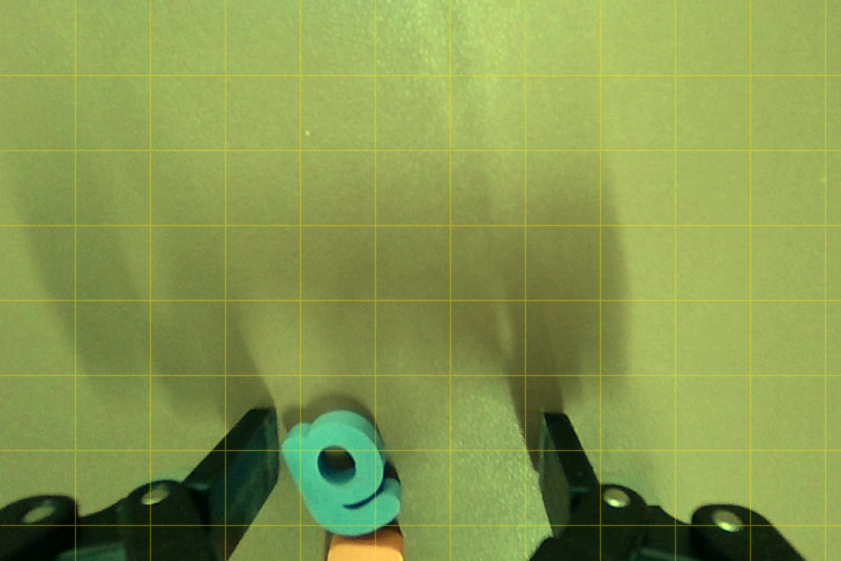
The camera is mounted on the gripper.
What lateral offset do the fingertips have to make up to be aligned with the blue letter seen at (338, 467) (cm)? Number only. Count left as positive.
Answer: 1.9
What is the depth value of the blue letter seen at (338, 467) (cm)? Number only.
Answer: 15.0
